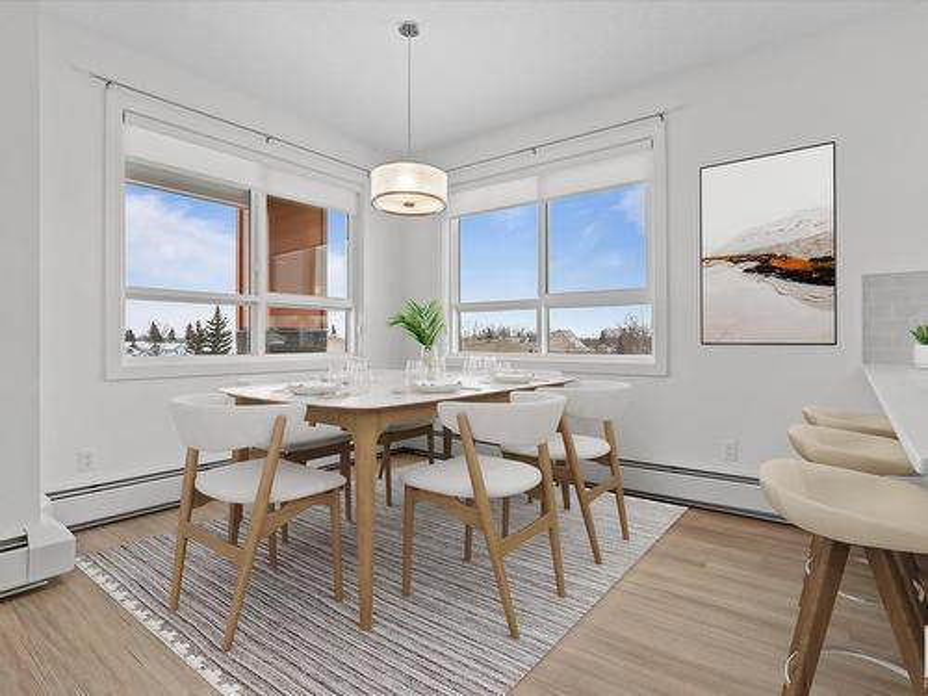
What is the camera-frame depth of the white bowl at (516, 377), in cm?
280.3
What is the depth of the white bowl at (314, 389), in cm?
216.4
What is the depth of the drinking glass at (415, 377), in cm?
270.1
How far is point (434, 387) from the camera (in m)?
2.313
